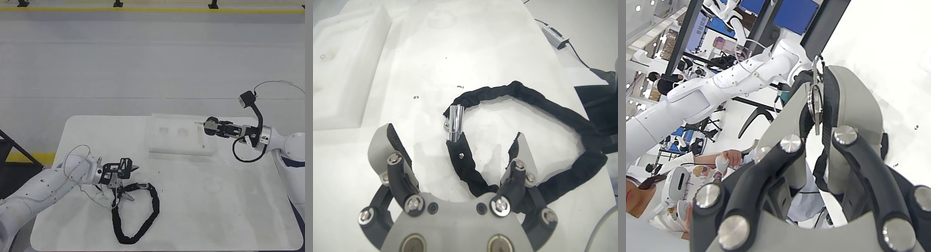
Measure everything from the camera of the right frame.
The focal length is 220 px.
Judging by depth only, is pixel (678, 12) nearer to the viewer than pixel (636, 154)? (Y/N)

N

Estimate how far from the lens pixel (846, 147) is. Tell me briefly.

Depth: 0.079 m.

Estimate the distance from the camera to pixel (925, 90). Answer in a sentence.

That's 0.363 m.

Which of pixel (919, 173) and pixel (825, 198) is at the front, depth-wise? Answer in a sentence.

Pixel (919, 173) is the nearer one.

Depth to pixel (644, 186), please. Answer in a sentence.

That's 1.077 m.

